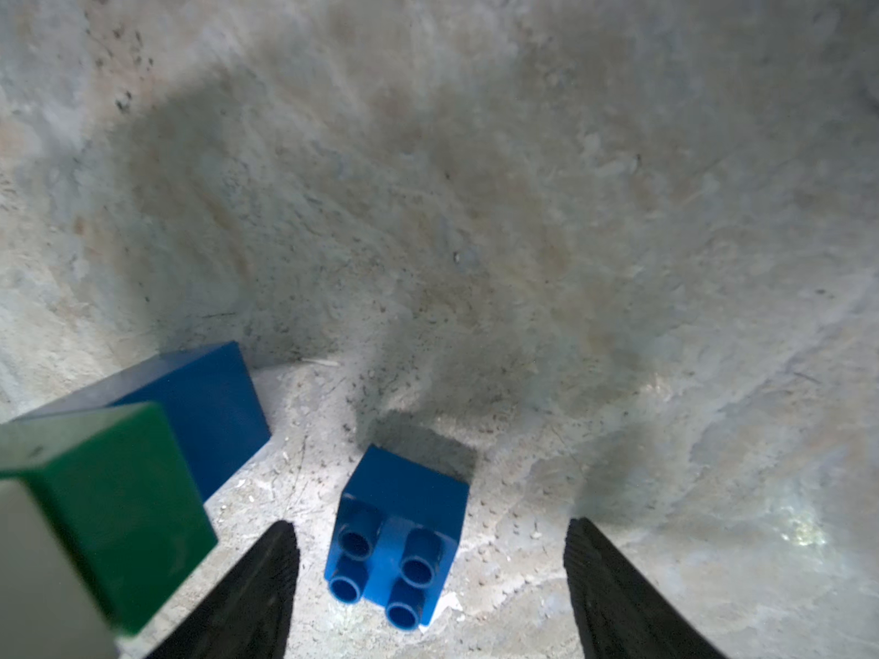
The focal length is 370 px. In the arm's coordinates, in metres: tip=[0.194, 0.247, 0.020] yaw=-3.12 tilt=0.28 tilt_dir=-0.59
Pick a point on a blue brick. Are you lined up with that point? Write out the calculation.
Blue brick: pixel (402, 508)
Going straight down, the gripper lands at: (427, 540)
Gap right in the picture ~ -0.006 m
Gap up in the picture ~ 0.008 m
Picture right, in the arm's axes = (cos(yaw), sin(yaw)) = (cos(-3.12), sin(-3.12)) = (-1.000, -0.022)
Picture up, in the arm's axes = (-sin(yaw), cos(yaw)) = (0.022, -1.000)
Move = gap right * picture right + gap up * picture up = -0.006 * (-1.000, -0.022) + 0.008 * (0.022, -1.000) = (0.006, -0.008) m
Goal = tip + move = (0.194, 0.247) + (0.006, -0.008) = (0.200, 0.239) m
Distance to move = sqrt(0.006**2 + (-0.008)**2) = 0.010 m
Lined up (within 0.02 m)? 0.010 < 0.02, so yes
